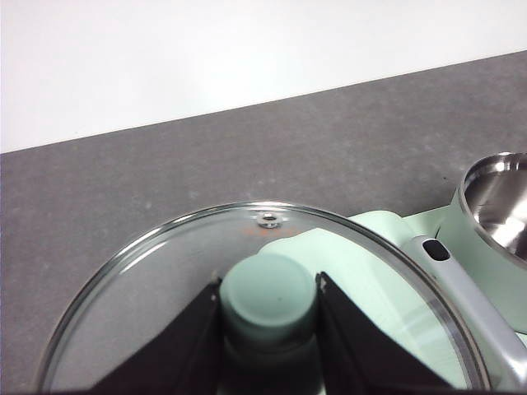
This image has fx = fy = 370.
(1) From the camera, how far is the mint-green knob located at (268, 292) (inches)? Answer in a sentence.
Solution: The distance between the lens and the mint-green knob located at (268, 292) is 4.2 in.
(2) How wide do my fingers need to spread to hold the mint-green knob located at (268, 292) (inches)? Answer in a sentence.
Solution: The width across the mint-green knob located at (268, 292) works out to 1.0 in.
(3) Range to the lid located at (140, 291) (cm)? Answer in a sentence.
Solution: In this image, the depth of the lid located at (140, 291) is roughly 15.9 cm.
